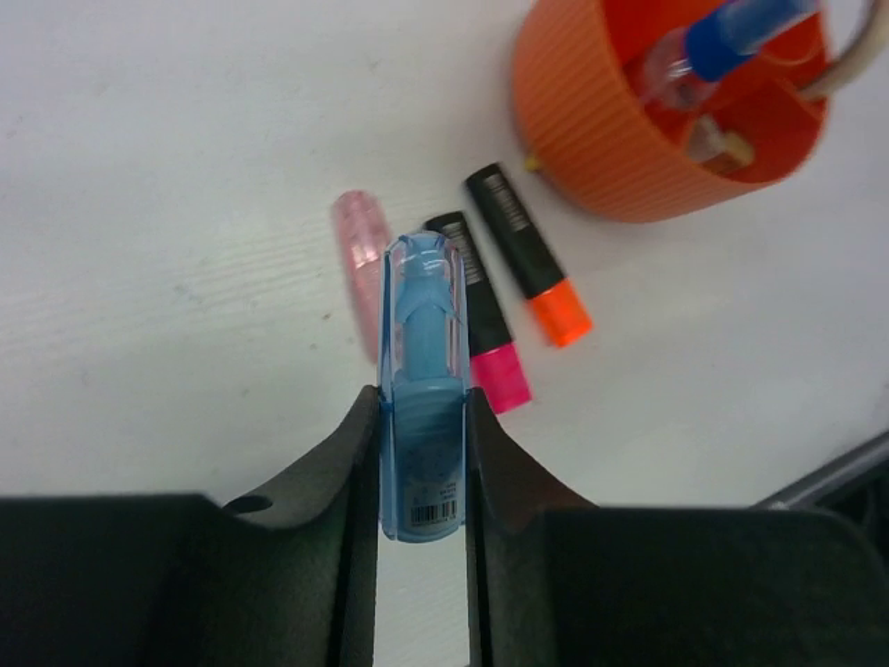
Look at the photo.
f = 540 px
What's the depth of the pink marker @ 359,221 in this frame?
Approximately 25.8 centimetres.
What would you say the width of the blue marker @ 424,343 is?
About 2.2 centimetres across.
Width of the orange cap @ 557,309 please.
I'd estimate 2.4 centimetres.
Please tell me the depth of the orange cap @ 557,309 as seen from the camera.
29.1 centimetres.
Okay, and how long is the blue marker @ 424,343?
Around 8.0 centimetres, longest side.
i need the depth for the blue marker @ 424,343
Somewhere near 13.4 centimetres.
